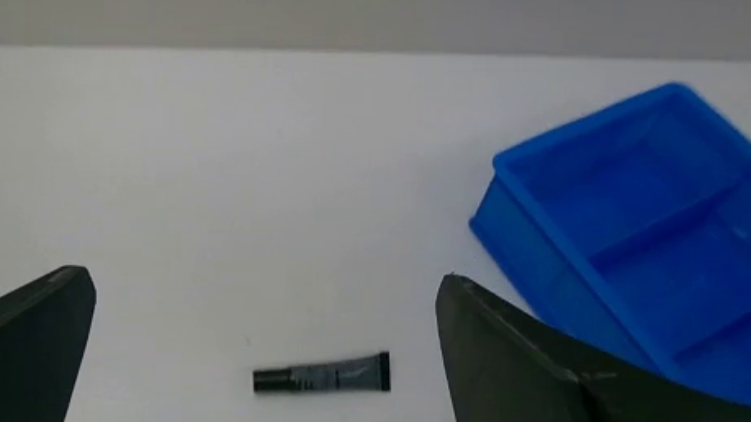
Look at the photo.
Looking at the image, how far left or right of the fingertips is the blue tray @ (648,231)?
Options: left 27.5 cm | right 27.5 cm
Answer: right 27.5 cm
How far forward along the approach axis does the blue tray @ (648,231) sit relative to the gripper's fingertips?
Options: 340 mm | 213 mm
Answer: 213 mm
